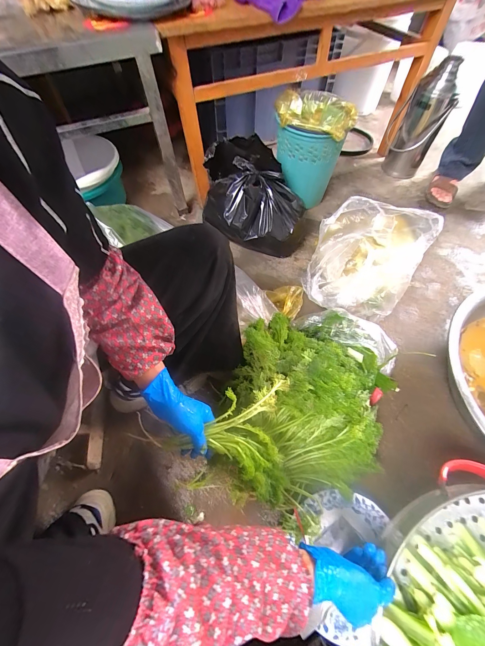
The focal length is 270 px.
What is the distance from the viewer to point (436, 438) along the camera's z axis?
25.96 inches

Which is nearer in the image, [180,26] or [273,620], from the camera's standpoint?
[273,620]

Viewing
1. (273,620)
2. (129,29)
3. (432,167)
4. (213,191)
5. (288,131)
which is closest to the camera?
(273,620)

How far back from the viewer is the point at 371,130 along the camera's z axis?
53.41 inches

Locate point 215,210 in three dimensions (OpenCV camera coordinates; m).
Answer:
(-0.096, -0.398, 0.936)

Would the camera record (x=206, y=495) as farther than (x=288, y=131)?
No

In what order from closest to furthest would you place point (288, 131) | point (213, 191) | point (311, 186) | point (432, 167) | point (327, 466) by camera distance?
point (327, 466) → point (288, 131) → point (213, 191) → point (311, 186) → point (432, 167)

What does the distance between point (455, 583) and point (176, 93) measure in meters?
1.247

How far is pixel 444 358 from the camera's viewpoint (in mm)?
733

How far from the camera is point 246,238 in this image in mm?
867

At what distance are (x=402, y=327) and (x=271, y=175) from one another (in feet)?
2.010

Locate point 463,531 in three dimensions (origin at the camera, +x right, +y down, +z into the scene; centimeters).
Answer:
(38.5, 36.4, 46.4)

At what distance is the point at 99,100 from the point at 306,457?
1.921 meters

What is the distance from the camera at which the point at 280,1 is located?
2.248 feet

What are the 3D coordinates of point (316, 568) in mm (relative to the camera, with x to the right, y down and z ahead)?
(97, 322, 347)

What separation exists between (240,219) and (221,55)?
65.2 cm

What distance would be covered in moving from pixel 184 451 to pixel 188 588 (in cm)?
21.8

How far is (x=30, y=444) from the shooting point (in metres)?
0.233

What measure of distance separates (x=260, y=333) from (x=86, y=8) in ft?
3.071

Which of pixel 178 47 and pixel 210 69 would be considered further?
pixel 210 69

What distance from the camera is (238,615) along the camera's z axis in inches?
11.12

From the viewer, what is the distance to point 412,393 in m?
0.703

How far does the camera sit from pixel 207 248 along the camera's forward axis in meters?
0.437
